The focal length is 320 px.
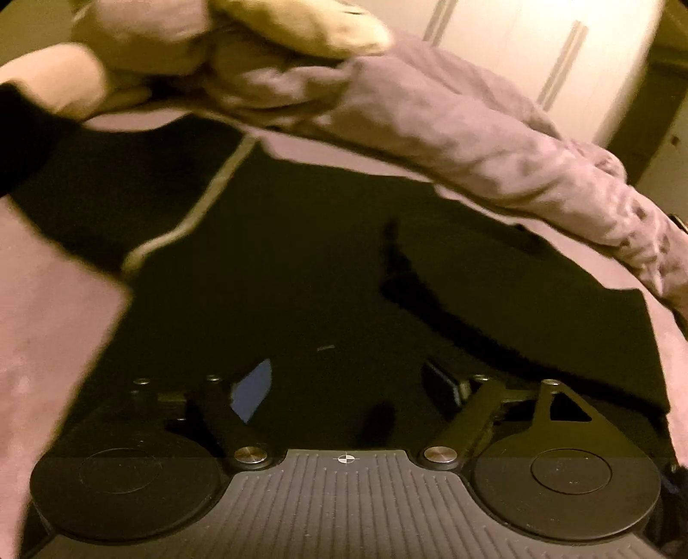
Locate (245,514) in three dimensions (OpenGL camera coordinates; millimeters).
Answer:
(-17, -40, -43)

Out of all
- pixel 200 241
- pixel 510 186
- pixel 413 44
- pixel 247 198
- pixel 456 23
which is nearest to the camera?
pixel 200 241

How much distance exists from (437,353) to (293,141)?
336mm

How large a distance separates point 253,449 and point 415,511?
0.122ft

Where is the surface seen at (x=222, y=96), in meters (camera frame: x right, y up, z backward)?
(-0.181, 0.277, -0.391)

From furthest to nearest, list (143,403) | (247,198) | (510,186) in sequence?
(510,186) > (247,198) > (143,403)

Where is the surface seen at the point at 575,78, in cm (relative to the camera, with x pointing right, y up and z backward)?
(142.9, 127.4, -128.3)

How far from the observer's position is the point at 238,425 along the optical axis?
7.1 centimetres

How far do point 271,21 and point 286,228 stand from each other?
309 mm

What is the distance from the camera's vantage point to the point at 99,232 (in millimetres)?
173

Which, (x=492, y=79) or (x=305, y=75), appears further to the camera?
(x=492, y=79)

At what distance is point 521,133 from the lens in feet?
1.40

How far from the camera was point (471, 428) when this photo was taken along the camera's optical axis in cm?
7.0

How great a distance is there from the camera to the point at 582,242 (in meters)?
0.49

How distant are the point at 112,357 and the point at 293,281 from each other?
0.413 ft

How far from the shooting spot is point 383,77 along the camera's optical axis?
0.38 meters

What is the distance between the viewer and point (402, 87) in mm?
385

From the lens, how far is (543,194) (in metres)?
0.43

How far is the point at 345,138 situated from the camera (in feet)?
1.39

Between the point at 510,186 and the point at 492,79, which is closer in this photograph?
the point at 510,186

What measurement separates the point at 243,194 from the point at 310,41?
0.900 feet

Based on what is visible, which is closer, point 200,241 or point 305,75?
point 200,241

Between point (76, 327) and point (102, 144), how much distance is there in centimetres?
22.2
